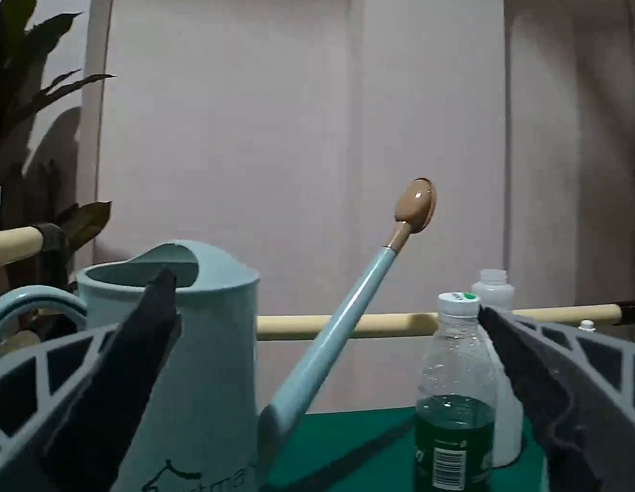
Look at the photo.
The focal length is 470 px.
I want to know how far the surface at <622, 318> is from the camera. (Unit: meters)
Approximately 0.6 m.
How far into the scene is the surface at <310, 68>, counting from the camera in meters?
Approximately 1.5 m.
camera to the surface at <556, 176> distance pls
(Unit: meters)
Approximately 1.7 m.
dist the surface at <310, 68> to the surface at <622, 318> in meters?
Approximately 1.2 m.
